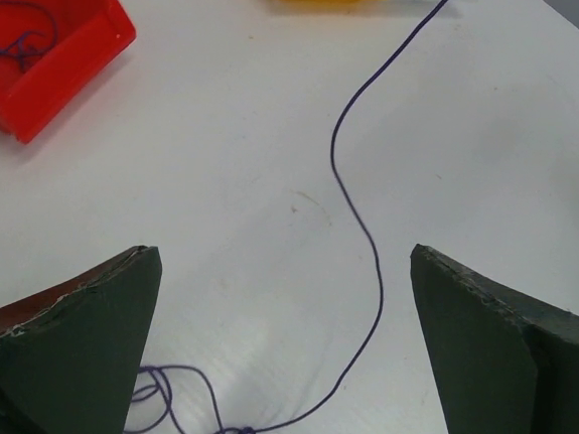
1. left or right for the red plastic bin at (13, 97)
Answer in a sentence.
In this image, the red plastic bin at (13, 97) sits on the gripper's left.
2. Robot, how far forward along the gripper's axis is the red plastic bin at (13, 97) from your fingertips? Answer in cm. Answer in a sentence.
Projected onto the approach axis, the distance from the fingertips to the red plastic bin at (13, 97) comes to 12.7 cm.
